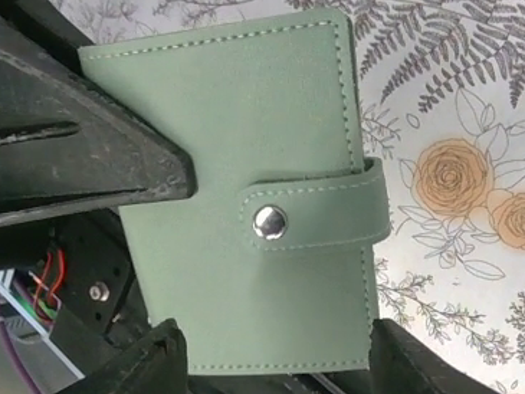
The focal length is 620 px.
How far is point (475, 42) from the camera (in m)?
0.299
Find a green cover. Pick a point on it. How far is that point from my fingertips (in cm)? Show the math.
Where the fingertips would meet: pixel (277, 334), depth ≈ 14.9 cm
Green cover: pixel (242, 88), depth ≈ 16.4 cm
Ahead = object depth - fingertip depth = 16.4 - 14.9 = 1.5 cm
Right of the fingertips ≈ -0.9 cm
Down from the fingertips ≈ -6.3 cm
Straight-line distance = √(ahead² + right² + down²) = √(1.5² + (-0.9)² + (-6.3)²) = 6.5 cm
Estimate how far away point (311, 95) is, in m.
0.162
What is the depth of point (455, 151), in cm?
31.0
